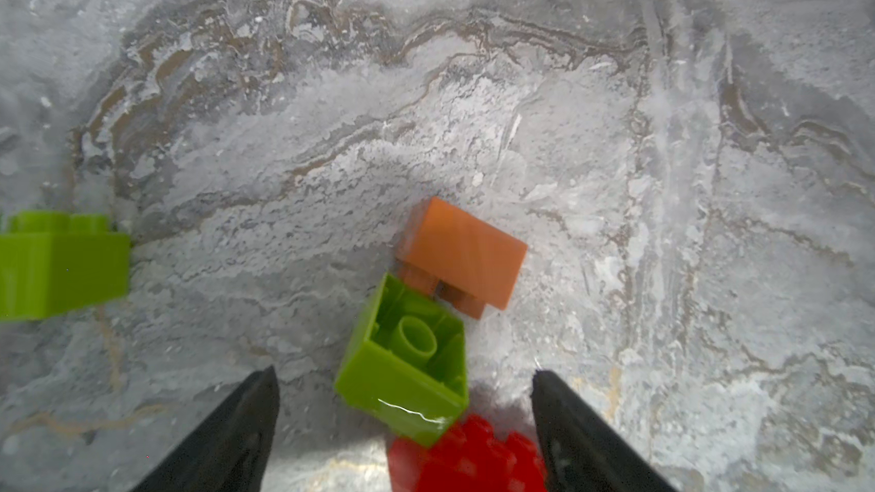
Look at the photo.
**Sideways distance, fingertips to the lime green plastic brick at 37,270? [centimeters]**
9.1 cm to the left.

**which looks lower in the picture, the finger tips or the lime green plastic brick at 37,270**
The finger tips.

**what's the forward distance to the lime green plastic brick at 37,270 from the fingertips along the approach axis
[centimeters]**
Approx. 0.6 cm.

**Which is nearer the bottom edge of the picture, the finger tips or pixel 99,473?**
Pixel 99,473.

